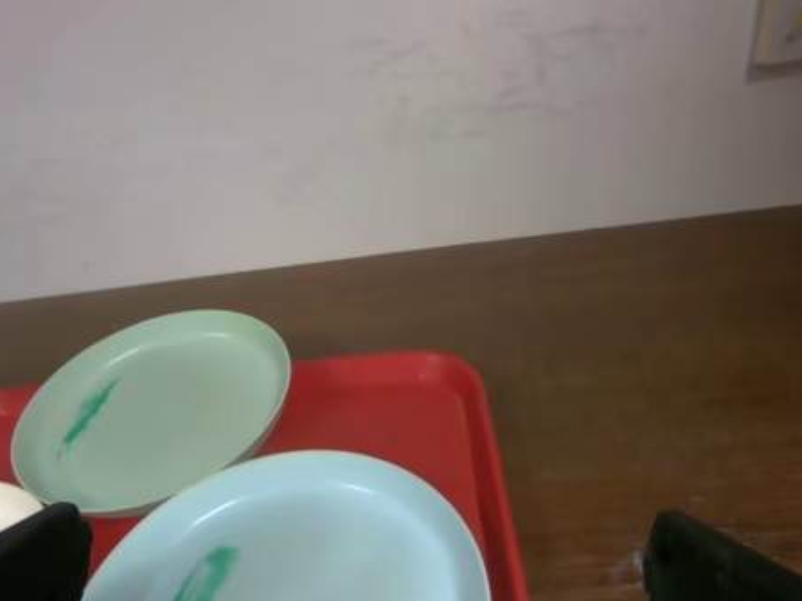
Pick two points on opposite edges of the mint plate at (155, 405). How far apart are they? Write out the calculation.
True size ≈ 18.8 cm
Edges: (19, 483), (281, 340)
Size in the image = √((281 − 19)² + (483 − 340)²) = 298 px
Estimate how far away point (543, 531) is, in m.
0.293
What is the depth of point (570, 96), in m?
0.534
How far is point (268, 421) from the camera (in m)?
0.369
